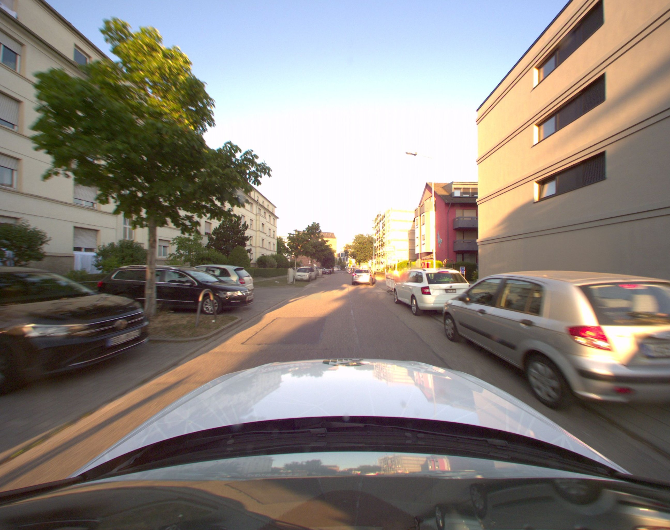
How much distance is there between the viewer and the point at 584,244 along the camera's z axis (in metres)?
10.3

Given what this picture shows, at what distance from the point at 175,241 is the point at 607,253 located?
83.6 ft

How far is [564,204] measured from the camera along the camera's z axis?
36.2ft

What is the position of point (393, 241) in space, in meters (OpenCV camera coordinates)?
(11.07, -4.50, 51.83)

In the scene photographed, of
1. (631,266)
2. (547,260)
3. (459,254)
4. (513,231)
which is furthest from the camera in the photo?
(459,254)

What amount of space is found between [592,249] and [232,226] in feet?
96.8

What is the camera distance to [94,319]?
348cm

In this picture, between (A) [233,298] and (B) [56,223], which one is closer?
(A) [233,298]

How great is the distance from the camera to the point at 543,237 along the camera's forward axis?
40.1ft

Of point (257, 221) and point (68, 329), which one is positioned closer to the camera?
point (68, 329)

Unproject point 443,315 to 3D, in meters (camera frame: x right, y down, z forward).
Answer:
(2.32, 1.15, 5.62)

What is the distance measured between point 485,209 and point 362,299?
12050 mm

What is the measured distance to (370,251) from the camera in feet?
210

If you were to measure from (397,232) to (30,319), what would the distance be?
171 feet

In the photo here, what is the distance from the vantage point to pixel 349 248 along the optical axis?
68.7 metres

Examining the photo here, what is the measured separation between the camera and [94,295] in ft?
14.1

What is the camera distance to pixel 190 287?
771cm

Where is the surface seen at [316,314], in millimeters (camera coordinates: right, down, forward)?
(-748, 1575, 7890)

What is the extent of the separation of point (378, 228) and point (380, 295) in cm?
6091

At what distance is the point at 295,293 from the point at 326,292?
5.94 ft

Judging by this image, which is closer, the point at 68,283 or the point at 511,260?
the point at 68,283

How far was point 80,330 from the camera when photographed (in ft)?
10.8

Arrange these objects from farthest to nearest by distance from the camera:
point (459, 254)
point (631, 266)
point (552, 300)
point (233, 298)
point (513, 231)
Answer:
point (459, 254)
point (513, 231)
point (631, 266)
point (233, 298)
point (552, 300)
